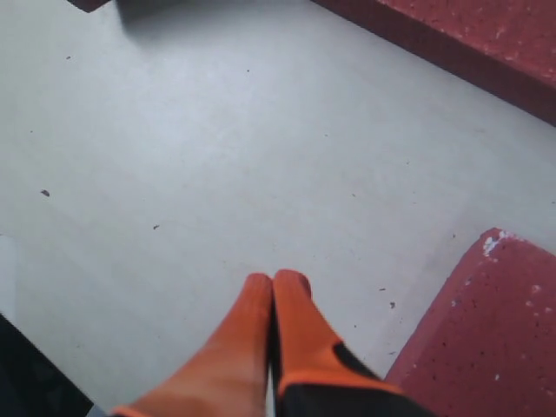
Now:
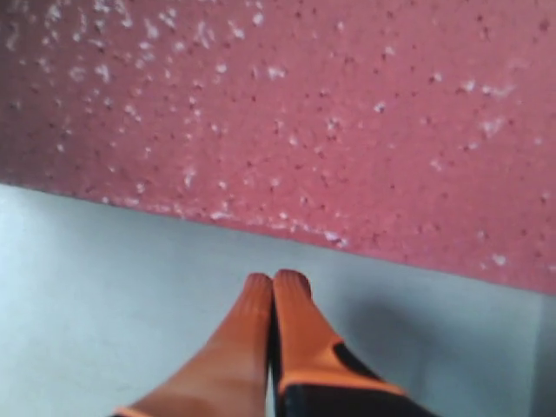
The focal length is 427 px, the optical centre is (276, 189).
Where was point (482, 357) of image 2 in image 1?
out of view
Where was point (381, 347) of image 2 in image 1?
out of view
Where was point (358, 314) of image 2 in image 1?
out of view
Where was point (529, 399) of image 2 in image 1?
out of view
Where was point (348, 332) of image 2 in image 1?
out of view
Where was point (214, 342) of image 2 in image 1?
on the gripper
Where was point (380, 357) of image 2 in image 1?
out of view
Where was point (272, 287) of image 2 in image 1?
on the gripper
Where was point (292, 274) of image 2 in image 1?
on the gripper
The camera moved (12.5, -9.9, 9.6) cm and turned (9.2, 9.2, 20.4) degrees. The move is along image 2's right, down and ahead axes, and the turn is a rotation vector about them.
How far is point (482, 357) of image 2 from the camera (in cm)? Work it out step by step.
In image 1: out of view, so can't triangulate
Depth ≈ 14.2 cm
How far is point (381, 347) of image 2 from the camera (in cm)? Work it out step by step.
In image 1: out of view, so can't triangulate
Depth ≈ 14.8 cm
